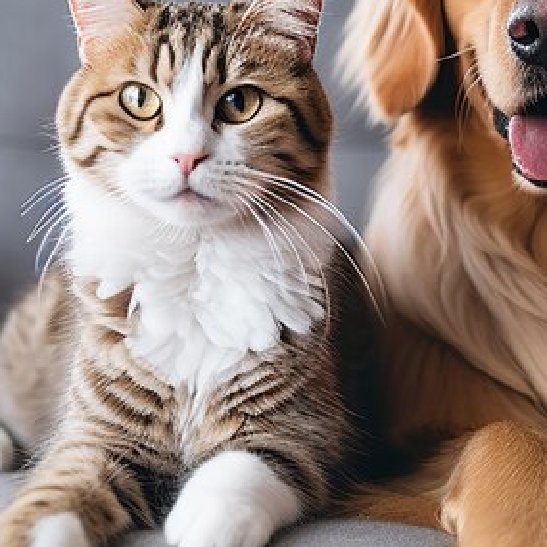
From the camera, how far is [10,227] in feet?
5.45

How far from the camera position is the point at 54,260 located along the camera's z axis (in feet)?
4.19

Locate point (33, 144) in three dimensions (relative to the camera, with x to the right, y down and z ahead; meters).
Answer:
(-0.33, -0.18, 1.69)

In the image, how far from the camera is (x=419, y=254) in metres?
1.25

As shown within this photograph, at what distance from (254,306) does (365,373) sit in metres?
0.25

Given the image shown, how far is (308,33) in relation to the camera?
3.40 feet

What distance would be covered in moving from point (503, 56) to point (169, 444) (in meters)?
0.46

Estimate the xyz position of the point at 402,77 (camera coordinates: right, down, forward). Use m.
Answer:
(0.13, -0.20, 1.21)

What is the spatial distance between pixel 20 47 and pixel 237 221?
0.76 metres

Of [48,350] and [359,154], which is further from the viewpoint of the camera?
[359,154]

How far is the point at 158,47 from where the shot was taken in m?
1.01

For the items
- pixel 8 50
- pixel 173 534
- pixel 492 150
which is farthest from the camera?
pixel 8 50

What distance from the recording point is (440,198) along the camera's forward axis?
1.23m

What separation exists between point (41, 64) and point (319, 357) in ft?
2.57

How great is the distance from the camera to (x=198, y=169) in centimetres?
97

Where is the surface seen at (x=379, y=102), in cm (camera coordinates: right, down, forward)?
(11, -18, 123)

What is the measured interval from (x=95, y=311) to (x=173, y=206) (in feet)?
0.49

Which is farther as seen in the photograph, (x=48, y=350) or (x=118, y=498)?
(x=48, y=350)

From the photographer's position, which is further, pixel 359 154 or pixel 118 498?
pixel 359 154

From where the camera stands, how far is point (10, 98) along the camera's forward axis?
168cm

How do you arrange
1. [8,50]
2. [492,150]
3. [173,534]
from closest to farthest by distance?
1. [173,534]
2. [492,150]
3. [8,50]

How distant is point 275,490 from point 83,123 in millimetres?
358

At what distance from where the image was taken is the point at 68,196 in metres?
1.09
